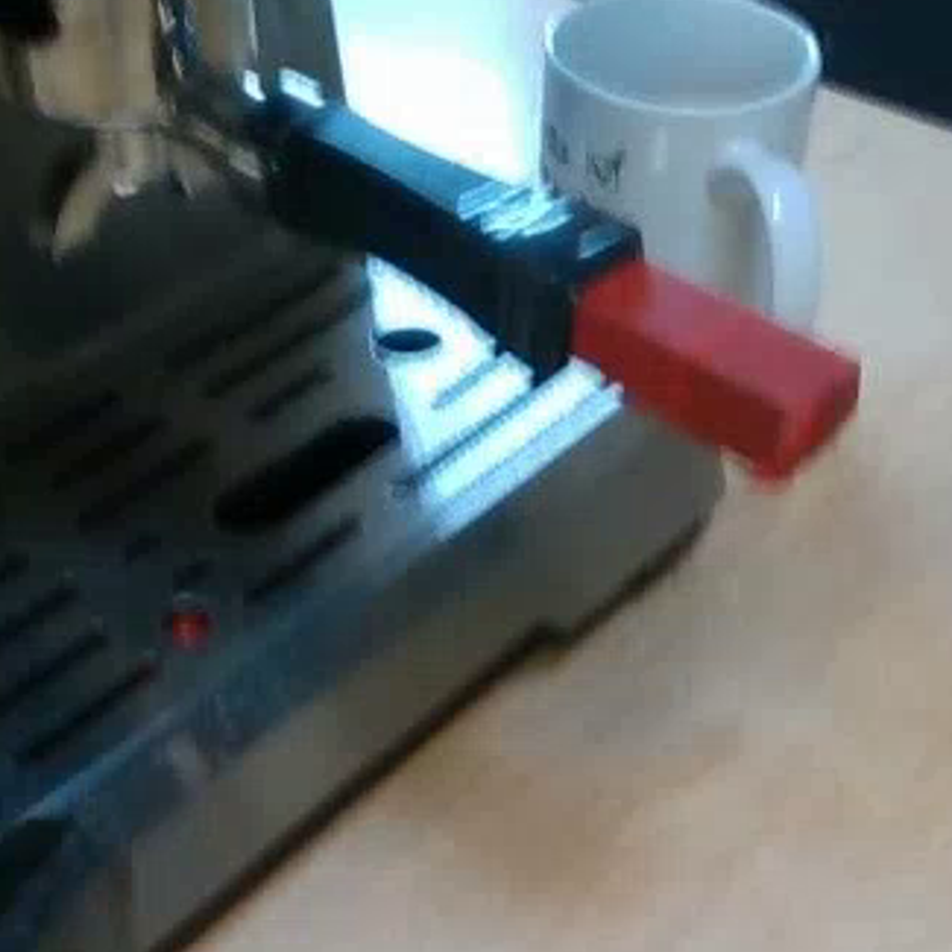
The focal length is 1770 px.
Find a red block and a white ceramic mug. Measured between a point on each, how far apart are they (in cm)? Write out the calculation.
Red block: at (713, 367), depth: about 28.3 cm
White ceramic mug: at (669, 142), depth: about 49.6 cm
Gap across the image: about 8.4 cm
Depth gap = 49.6 - 28.3 = 21.3 cm
Distance = sqrt(gap across the image^2 + depth gap^2) = sqrt(8.4^2 + 21.3^2) = 22.9 cm
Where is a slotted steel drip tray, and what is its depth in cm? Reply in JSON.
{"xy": [10, 640], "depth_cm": 37.3}
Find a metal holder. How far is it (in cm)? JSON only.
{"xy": [127, 68], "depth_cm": 33.4}
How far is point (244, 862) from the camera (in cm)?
36.7
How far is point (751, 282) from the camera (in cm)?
50.5
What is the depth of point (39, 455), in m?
0.421
